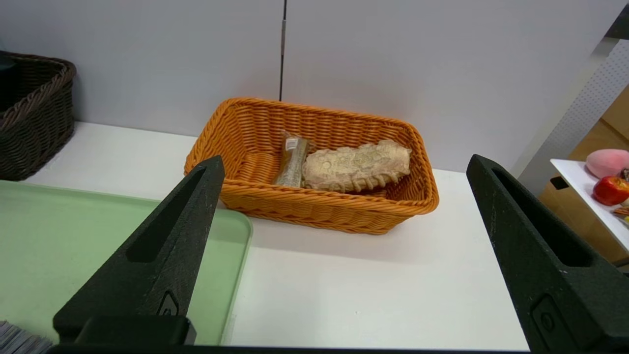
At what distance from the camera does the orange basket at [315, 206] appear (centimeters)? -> 37.4 cm.
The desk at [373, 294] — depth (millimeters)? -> 365 mm.
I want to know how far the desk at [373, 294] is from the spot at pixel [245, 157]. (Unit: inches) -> 10.9 in.
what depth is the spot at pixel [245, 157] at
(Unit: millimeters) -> 497 mm.
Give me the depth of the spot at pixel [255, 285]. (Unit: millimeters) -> 356 mm.
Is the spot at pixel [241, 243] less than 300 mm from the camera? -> No.
